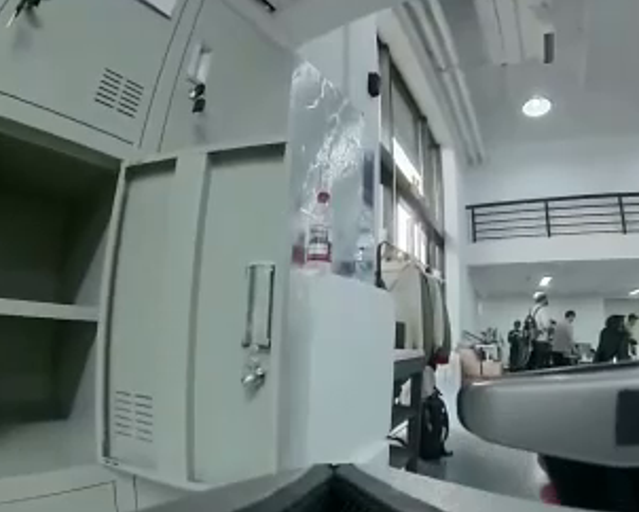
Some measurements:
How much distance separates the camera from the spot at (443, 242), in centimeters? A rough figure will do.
543 cm
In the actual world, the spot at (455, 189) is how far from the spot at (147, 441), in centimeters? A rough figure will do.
630 cm
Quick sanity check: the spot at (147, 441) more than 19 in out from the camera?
no
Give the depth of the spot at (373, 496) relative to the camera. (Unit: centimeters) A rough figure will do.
7 cm
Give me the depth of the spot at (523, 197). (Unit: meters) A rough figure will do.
5.71 m
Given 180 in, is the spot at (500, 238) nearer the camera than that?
no
